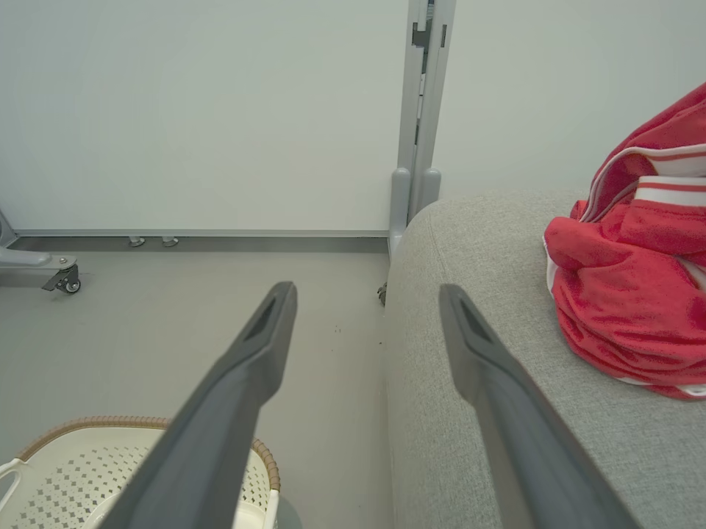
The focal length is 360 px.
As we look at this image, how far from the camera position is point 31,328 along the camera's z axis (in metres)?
0.72

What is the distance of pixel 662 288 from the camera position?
189 mm

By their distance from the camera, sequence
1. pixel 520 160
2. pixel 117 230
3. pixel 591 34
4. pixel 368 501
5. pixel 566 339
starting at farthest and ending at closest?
pixel 117 230 > pixel 520 160 > pixel 591 34 > pixel 368 501 > pixel 566 339

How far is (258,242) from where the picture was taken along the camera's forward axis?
0.95 meters

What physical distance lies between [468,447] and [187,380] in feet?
1.79

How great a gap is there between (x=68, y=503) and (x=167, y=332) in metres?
0.33

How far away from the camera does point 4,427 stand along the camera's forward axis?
560 mm

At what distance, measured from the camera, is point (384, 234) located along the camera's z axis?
86.9cm

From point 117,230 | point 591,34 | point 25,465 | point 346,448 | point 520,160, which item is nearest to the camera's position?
point 25,465

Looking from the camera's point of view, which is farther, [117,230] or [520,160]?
[117,230]

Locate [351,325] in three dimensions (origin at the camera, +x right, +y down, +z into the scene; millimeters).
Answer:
(-4, 123, 724)

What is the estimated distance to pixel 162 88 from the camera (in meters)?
0.68

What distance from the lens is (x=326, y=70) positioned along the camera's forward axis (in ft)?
2.17

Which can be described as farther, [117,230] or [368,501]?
[117,230]

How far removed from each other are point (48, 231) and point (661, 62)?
1.36m

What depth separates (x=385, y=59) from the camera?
64.9cm

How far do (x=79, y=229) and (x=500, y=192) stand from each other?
0.94 meters

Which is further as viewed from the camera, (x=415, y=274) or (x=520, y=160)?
(x=520, y=160)

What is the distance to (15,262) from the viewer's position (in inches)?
29.83

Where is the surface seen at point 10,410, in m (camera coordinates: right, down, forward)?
(-0.574, 0.245, 0.583)

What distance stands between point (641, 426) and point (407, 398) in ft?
0.56

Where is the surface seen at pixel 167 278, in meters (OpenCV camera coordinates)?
(-0.435, 0.033, 0.844)

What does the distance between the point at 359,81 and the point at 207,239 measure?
1.871ft
